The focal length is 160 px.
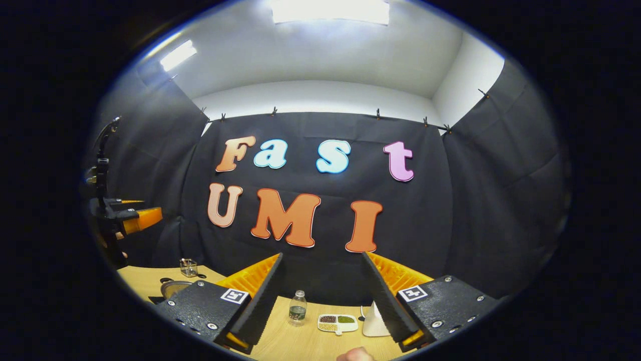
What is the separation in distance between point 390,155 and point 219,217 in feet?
3.68

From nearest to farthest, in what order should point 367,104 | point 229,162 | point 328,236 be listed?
point 328,236 → point 229,162 → point 367,104

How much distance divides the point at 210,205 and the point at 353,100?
199.0 centimetres

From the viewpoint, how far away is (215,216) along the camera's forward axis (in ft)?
2.72

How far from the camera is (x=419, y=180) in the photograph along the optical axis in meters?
0.81

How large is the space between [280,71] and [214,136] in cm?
158.1

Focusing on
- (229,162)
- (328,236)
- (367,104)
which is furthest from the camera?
(367,104)

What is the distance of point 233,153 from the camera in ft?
3.21

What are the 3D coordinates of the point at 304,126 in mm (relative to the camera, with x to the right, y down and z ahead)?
(-115, -442, 1008)

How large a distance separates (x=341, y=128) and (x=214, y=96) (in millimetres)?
2588

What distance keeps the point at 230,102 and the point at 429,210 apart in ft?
9.10

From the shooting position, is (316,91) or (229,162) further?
(316,91)

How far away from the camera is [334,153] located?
35.79 inches

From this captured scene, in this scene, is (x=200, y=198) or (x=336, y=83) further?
(x=336, y=83)

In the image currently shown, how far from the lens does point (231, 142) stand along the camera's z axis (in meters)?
1.01

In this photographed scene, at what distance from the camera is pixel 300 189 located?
33.30 inches

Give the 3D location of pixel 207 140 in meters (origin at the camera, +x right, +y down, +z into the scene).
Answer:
(-0.938, -0.409, 1.020)

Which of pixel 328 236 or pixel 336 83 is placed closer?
pixel 328 236

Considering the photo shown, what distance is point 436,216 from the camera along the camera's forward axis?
27.77 inches

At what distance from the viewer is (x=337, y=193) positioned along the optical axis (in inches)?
32.47

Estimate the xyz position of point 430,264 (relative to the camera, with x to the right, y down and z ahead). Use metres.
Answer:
(0.580, 0.486, 0.610)

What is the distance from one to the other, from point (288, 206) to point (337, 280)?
1.693 feet

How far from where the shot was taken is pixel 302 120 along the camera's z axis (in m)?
1.03
